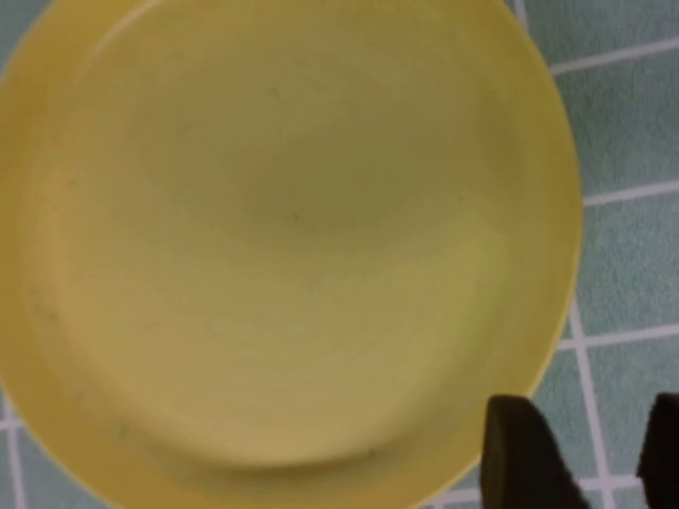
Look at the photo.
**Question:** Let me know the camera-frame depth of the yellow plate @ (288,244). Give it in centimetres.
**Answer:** Approx. 20.8cm

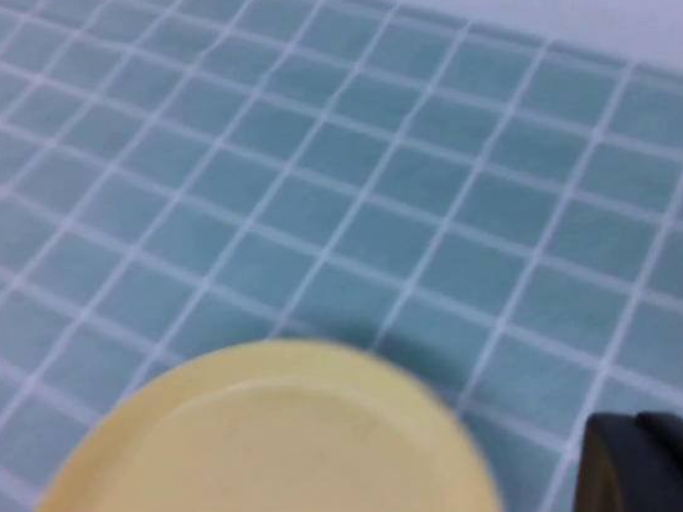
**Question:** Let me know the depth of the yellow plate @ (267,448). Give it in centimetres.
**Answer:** Approx. 31.7cm

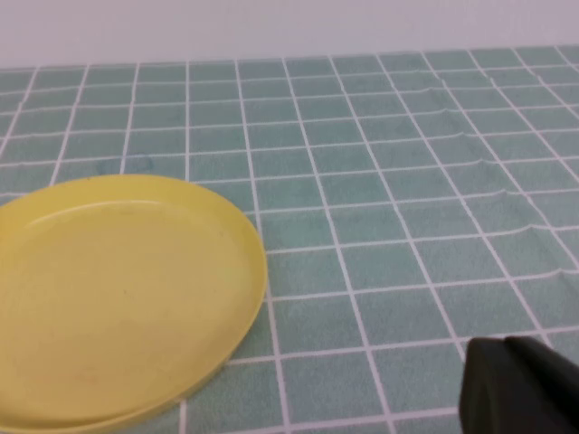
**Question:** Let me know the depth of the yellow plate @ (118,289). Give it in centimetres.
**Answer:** Approx. 29.8cm

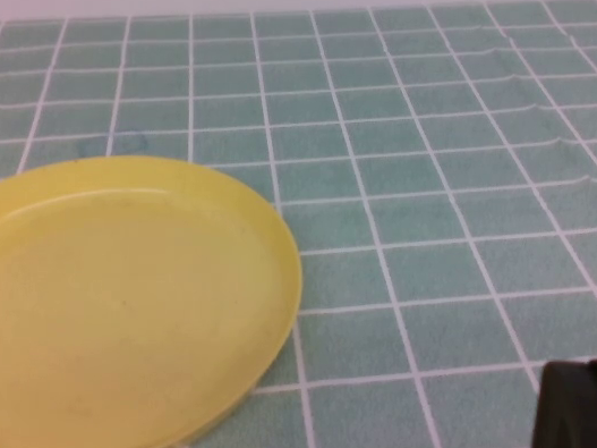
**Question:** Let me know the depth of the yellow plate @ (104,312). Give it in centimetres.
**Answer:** Approx. 29.5cm

